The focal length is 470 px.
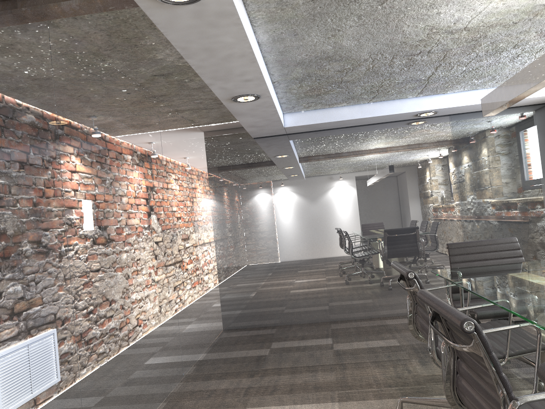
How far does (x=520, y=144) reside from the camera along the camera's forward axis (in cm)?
478

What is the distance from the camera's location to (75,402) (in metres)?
2.08

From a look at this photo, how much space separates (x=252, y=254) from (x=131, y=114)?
7.75 feet

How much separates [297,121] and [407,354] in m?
2.34

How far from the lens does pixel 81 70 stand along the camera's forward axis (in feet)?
8.08

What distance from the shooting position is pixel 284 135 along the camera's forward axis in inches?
199

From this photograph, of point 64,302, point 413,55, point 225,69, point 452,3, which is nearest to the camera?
point 64,302

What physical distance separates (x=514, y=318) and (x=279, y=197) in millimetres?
2527

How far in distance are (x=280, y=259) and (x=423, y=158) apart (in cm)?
183

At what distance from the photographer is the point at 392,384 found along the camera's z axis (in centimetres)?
301

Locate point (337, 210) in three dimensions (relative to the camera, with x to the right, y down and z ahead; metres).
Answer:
(0.68, 0.06, 4.97)

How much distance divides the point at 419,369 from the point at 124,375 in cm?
194

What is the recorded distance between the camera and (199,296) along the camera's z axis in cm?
428

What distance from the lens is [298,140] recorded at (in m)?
5.03

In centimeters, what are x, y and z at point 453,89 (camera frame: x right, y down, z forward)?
(166, -106, 435)

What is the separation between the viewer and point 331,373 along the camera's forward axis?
3.34 metres

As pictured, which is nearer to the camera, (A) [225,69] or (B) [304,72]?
(A) [225,69]

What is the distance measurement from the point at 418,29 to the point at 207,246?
289 centimetres

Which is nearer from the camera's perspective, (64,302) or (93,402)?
(64,302)

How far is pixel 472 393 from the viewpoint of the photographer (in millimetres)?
1423

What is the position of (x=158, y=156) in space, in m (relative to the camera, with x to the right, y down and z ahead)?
(-0.86, -0.36, 3.54)

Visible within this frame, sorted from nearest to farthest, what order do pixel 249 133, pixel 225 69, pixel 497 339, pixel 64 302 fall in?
pixel 64 302, pixel 497 339, pixel 225 69, pixel 249 133

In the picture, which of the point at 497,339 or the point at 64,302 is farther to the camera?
the point at 497,339
